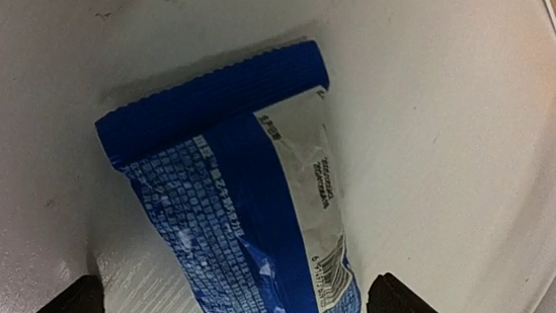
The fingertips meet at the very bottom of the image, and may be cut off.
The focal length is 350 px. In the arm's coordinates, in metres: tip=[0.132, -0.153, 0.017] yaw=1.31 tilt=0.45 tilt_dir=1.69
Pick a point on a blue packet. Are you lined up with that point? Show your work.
Blue packet: pixel (223, 154)
Where the gripper would land: (230, 289)
Error right in the image ≈ 0.000 m
Error up in the image ≈ 0.044 m
Image right, in the arm's axes = (cos(yaw), sin(yaw)) = (cos(1.31), sin(1.31)) = (0.258, 0.966)
Image up, in the arm's axes = (-sin(yaw), cos(yaw)) = (-0.966, 0.258)
Move = error right × image right + error up × image up = 0.000 × (0.258, 0.966) + 0.044 × (-0.966, 0.258) = (-0.043, 0.011) m
New position = tip + move = (0.132, -0.153) + (-0.043, 0.011) = (0.089, -0.142) m
Distance to move = √((-0.043)² + 0.011²) = 0.044 m
Lined up (within 0.02 m)? 0.044 ≥ 0.02, so no
